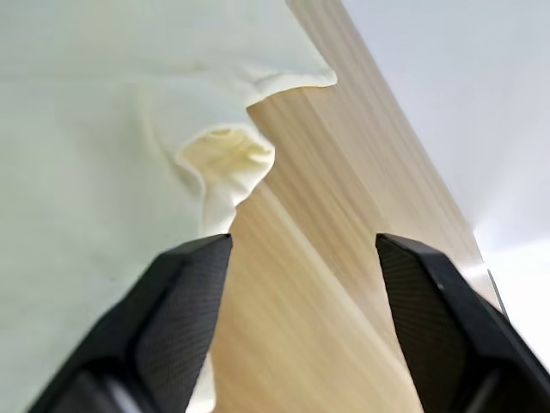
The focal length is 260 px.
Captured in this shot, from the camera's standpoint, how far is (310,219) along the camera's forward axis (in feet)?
0.74

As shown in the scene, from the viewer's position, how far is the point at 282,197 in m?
0.21

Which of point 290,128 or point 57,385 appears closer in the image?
point 57,385

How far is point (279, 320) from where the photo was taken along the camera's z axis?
173 millimetres

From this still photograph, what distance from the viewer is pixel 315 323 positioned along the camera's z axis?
0.19 metres

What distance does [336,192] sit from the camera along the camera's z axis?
268mm

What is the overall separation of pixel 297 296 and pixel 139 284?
0.14 m

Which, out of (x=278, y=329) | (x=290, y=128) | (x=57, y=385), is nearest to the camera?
(x=57, y=385)

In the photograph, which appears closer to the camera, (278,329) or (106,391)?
(106,391)

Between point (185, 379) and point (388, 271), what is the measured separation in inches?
2.83

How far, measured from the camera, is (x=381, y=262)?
0.10m

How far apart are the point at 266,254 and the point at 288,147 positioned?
10.9cm

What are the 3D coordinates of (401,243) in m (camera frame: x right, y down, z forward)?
(0.039, 0.007, 0.082)

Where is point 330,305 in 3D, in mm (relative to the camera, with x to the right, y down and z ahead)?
(41, 66, 208)

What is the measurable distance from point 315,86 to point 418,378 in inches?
12.22

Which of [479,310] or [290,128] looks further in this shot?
[290,128]

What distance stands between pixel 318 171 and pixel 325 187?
0.056ft

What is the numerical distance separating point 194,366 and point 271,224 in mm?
126

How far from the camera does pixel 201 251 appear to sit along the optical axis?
7.6 cm

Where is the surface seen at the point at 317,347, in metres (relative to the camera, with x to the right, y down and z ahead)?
(0.028, 0.090, 0.187)

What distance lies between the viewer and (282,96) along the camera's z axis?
258 mm

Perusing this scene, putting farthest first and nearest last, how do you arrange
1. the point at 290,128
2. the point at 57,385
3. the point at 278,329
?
the point at 290,128
the point at 278,329
the point at 57,385

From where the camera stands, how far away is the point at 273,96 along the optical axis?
0.25 m
